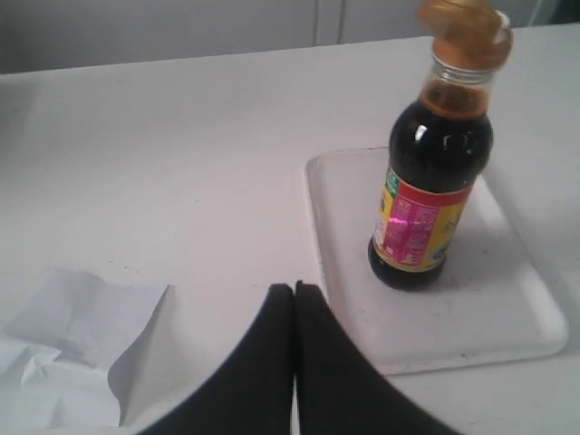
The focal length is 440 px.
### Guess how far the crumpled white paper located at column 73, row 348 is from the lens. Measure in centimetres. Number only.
34.7

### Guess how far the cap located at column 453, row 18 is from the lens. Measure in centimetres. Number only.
21.3

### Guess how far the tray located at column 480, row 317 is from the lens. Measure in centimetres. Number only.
37.5

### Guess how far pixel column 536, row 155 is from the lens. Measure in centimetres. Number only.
52.1

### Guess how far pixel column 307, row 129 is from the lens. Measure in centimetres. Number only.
56.0

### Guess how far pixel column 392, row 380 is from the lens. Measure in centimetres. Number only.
34.1

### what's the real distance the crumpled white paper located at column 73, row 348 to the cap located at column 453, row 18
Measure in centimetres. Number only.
34.3

